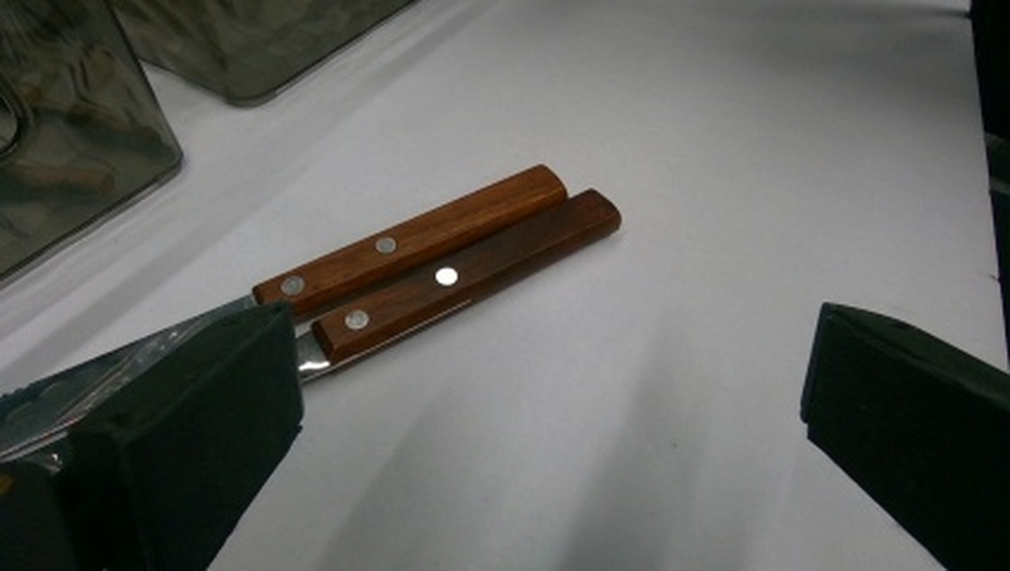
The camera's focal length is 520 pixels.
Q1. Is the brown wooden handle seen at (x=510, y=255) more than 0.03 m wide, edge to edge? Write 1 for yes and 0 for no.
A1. 0

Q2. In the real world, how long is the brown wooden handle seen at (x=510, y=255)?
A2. Probably 0.096 m.

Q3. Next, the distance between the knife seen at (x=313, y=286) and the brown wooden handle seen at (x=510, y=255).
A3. About 0.055 m.

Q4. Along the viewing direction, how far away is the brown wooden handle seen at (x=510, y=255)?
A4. It's about 0.150 m away.

